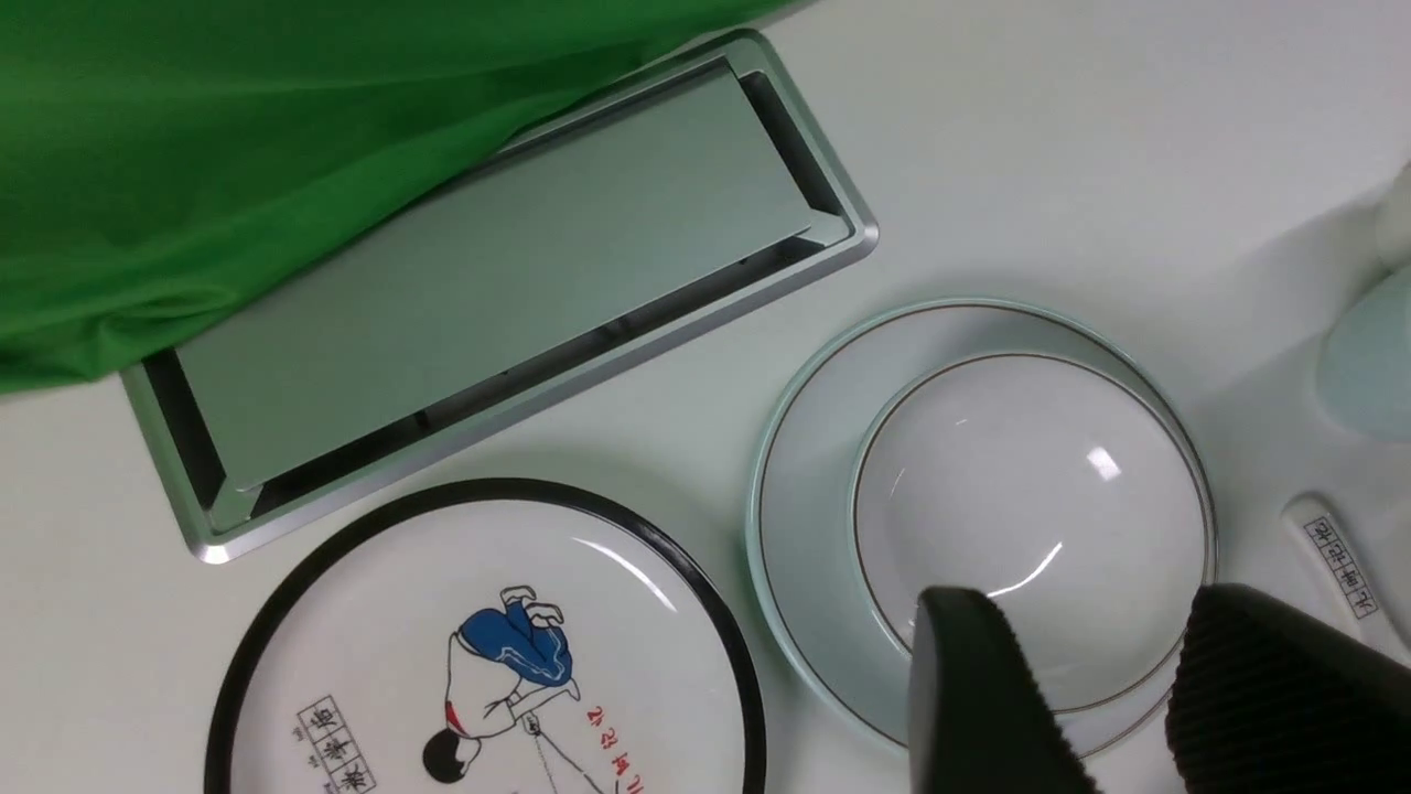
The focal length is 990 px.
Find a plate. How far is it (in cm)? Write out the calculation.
Pixel: (492, 648)
Endpoints: (245, 636), (741, 636)
Apparent size = 741 - 245 = 496 px
True size ~ 16.9 cm
Distance = focal length * true size / apparent size = 990 * 16.9 / 496 = 33.7 cm
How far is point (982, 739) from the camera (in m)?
0.089
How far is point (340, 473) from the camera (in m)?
0.375
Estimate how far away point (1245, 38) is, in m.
0.456
